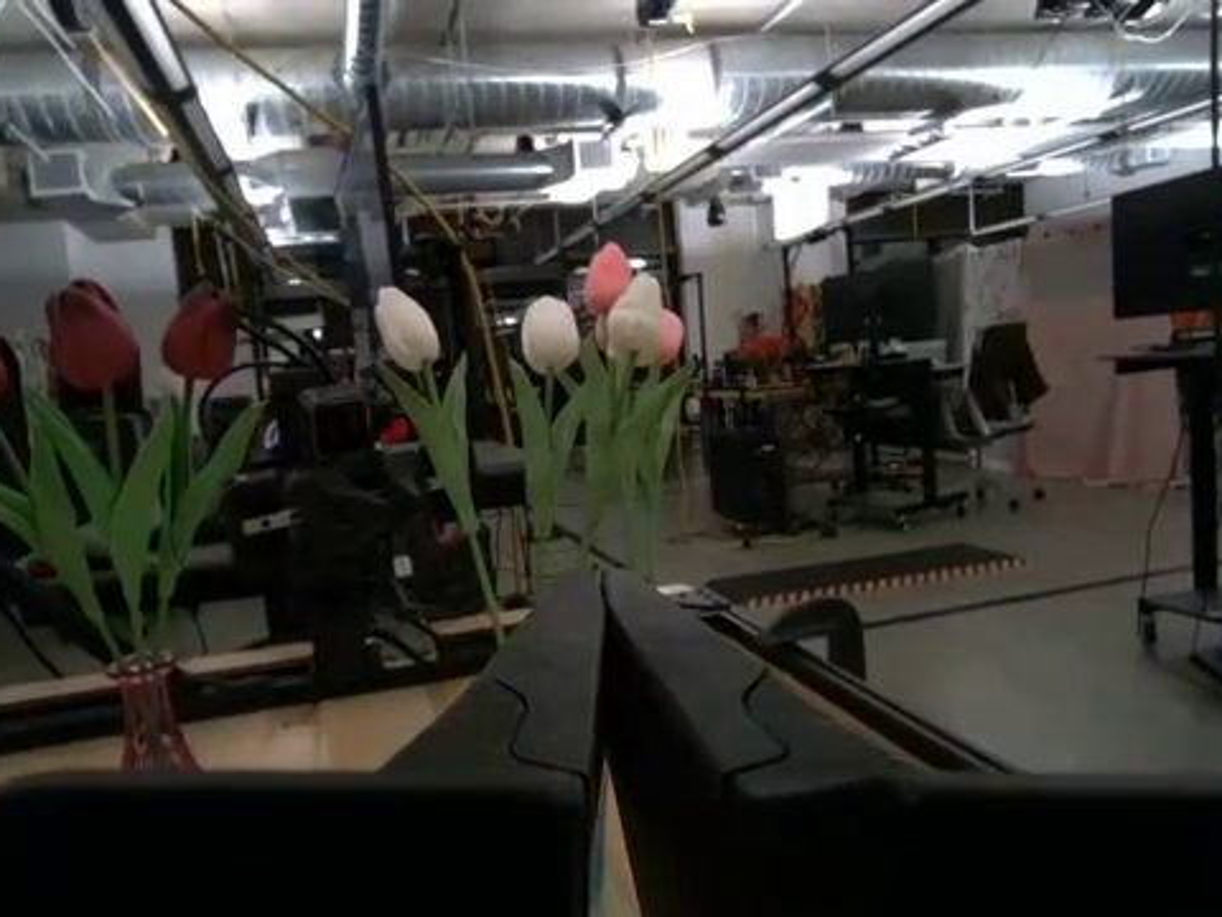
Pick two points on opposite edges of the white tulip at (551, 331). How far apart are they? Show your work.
Real size ≈ 4.5 cm
Opposite edges: (551, 296), (551, 373)
Size in the image = 373 - 296 = 77 px
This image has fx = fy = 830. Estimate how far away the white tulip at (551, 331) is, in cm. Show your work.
Depth = focal length · real size / size in the image = 830 · 4.5 / 77 = 48.5 cm
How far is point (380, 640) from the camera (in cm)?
76.9
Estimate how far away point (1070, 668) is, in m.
2.578
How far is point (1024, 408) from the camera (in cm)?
461.9
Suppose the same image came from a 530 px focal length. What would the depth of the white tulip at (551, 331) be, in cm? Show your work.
Depth = focal length · real size / size in the image = 530 · 4.5 / 77 = 31.0 cm
